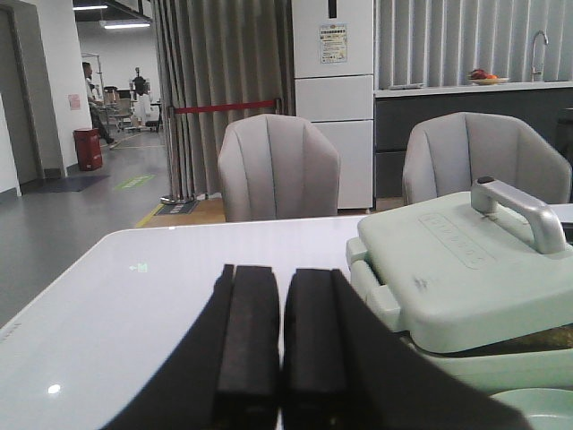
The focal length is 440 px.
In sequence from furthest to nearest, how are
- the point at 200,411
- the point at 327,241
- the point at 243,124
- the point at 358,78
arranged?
the point at 358,78 → the point at 243,124 → the point at 327,241 → the point at 200,411

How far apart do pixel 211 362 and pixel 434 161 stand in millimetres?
1397

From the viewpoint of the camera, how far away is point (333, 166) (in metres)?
1.720

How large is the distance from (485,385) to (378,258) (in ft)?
0.509

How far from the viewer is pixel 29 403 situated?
0.416 m

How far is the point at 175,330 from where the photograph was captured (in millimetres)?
528

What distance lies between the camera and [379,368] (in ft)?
0.240

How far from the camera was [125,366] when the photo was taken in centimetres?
46.4

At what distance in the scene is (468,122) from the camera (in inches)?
56.20

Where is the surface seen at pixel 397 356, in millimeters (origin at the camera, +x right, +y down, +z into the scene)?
(19, 28, 77)

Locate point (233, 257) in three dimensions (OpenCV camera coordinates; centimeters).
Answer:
(-9.1, 10.6, 74.3)

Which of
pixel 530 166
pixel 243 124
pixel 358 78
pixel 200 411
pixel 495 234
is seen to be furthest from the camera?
pixel 358 78

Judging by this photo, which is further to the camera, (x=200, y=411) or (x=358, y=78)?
(x=358, y=78)

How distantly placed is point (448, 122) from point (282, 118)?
690mm

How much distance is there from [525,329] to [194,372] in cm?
35.1

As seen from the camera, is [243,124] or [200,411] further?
[243,124]

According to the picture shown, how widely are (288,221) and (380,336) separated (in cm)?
83.3

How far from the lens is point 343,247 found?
76.3cm

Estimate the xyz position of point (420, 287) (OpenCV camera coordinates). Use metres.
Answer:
(0.118, 0.081, 0.390)

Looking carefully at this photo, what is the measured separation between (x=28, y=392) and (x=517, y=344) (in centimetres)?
45.4

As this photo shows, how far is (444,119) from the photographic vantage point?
142.1cm

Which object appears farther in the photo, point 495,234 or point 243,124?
point 243,124

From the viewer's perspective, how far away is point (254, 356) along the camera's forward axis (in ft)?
0.267
